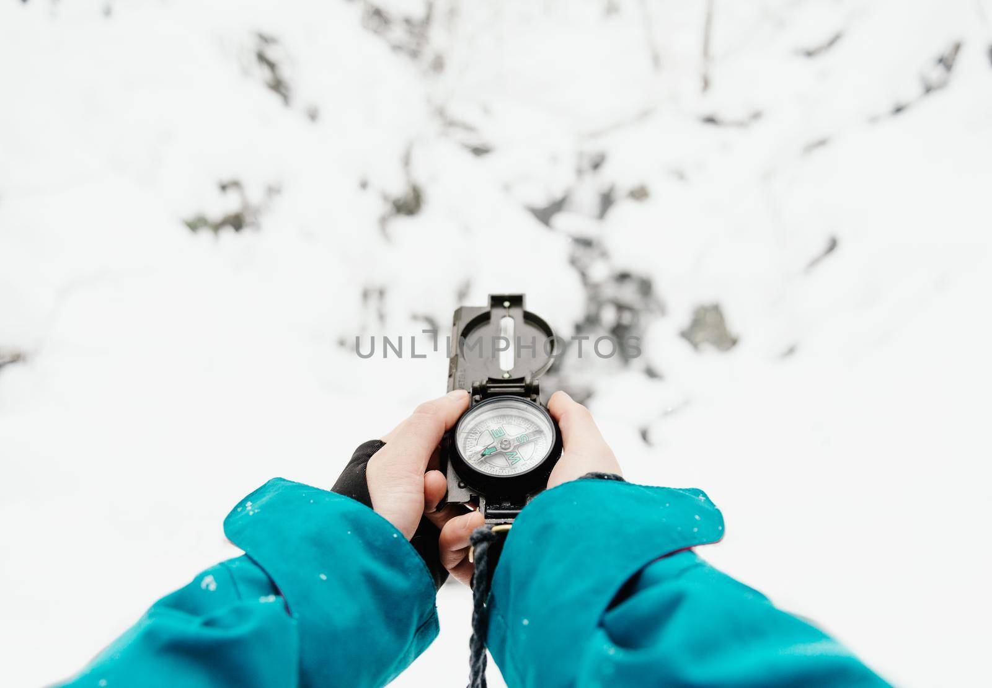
> Would a 45 mm slot accommodate the compass lid at [499, 344] widthwise? (Y/N)
N.
> Please check if the compass dial at [505, 436]'s width goes beyond 100 mm. (Y/N)
N.
> I'd like to know the width of the compass bezel at [500, 481]. Report lengths in mm. Just the number.
53
> Which object has the greater depth, the compass lid at [499, 344] or the compass bezel at [500, 481]?
compass lid
